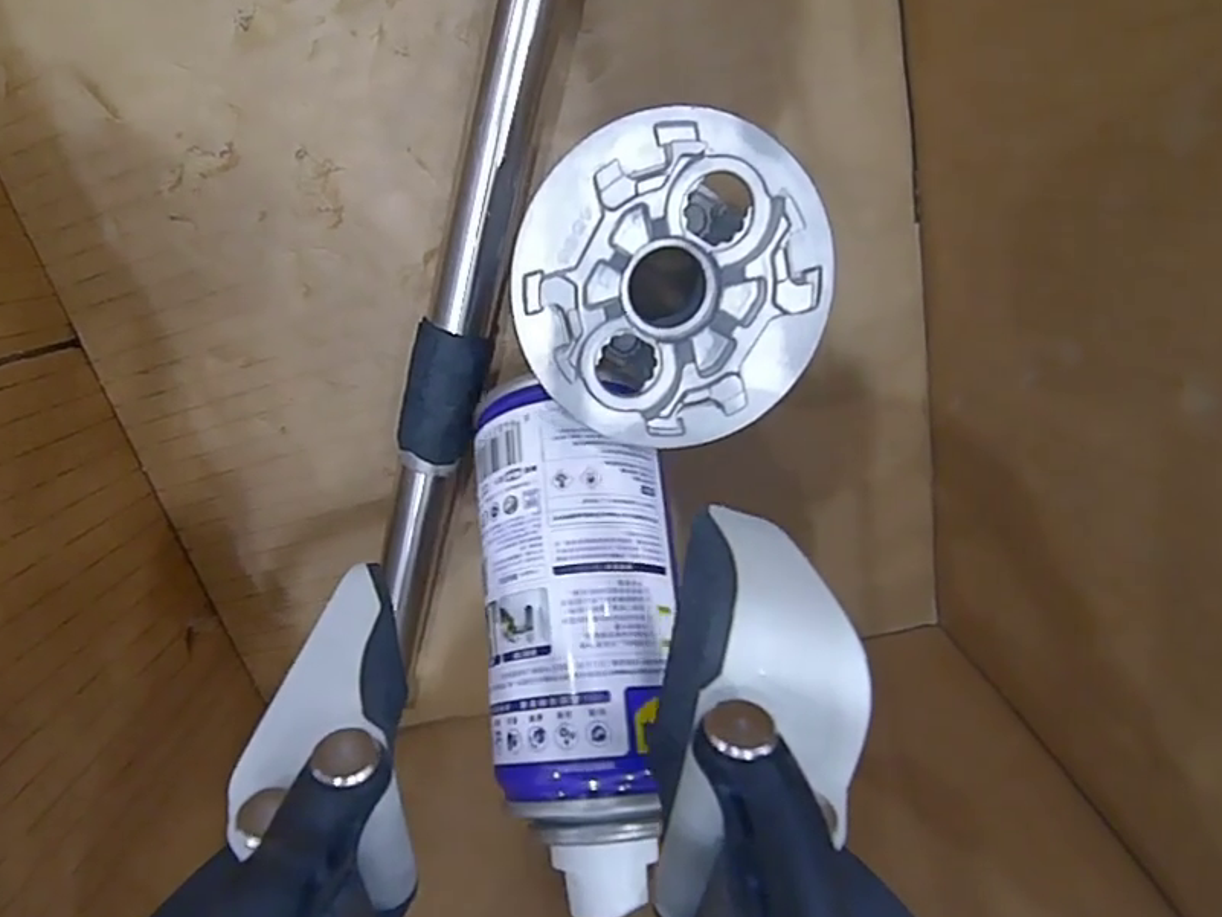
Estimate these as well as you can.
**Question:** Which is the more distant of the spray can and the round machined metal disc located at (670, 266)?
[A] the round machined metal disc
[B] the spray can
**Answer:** [B]

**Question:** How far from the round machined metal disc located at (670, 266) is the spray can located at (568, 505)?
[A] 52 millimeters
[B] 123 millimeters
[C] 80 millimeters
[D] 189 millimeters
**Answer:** [A]

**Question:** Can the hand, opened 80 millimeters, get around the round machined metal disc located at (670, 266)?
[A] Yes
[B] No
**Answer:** [A]

